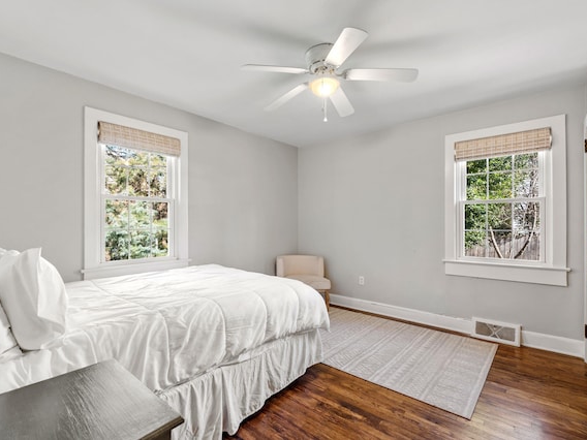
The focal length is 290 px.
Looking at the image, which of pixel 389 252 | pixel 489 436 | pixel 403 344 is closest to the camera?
pixel 489 436

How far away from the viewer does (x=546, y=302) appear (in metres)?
3.01

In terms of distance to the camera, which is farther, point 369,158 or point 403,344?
point 369,158

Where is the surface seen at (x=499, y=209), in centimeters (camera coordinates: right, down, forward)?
(225, -12, 335)

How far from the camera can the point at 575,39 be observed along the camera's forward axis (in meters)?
2.16

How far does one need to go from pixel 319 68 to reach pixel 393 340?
2.71 meters

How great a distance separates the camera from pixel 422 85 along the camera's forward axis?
280cm

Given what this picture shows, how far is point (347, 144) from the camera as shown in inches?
173

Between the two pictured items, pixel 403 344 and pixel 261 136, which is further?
pixel 261 136

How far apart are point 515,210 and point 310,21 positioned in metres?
2.89

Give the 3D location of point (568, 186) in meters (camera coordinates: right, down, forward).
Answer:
(2.59, -0.32, 2.91)

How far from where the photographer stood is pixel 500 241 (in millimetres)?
3336

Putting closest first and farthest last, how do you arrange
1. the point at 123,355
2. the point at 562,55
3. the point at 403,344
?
1. the point at 123,355
2. the point at 562,55
3. the point at 403,344

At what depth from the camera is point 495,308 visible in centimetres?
327

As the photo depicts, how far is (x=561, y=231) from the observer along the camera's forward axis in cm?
293

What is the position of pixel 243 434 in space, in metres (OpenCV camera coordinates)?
(-0.30, 1.29, 1.75)

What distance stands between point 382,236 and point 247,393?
278cm

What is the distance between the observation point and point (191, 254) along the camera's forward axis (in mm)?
3392

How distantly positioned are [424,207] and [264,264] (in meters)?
2.30

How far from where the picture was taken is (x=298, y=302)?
7.45 ft

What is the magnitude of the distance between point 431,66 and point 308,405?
277cm

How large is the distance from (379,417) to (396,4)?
255 cm

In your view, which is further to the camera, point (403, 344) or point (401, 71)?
point (403, 344)
